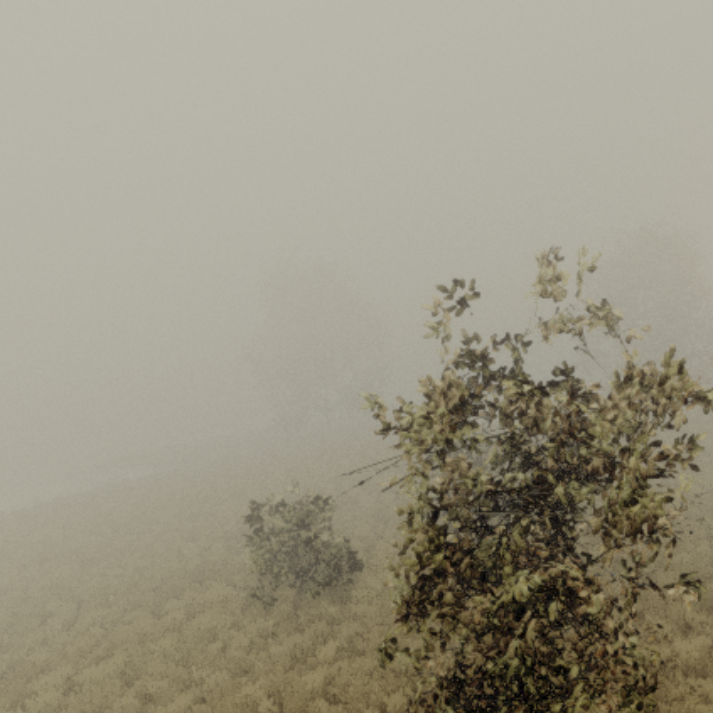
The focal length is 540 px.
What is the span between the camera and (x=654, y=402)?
18.9 feet

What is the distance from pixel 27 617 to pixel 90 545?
7714mm

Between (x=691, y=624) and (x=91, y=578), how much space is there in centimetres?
1789

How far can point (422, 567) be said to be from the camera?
5338 millimetres

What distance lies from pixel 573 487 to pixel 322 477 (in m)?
26.4

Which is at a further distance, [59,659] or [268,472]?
[268,472]

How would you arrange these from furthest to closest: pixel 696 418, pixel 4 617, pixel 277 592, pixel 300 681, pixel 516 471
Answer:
pixel 696 418, pixel 4 617, pixel 277 592, pixel 300 681, pixel 516 471

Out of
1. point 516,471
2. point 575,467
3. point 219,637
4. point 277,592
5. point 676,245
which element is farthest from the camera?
point 676,245

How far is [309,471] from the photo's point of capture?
33016 millimetres

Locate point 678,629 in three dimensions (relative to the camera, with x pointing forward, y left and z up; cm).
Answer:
(1053, -648, -546)

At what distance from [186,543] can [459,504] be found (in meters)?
18.0

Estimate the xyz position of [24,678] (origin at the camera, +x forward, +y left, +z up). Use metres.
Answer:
(13.40, 7.14, -7.00)

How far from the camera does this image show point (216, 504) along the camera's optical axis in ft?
92.6

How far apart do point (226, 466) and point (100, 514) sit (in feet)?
40.5

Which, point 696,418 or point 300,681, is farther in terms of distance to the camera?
point 696,418

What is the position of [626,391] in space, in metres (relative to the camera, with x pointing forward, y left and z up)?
(4.98, -2.62, -0.35)

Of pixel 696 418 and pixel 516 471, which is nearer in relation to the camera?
pixel 516 471
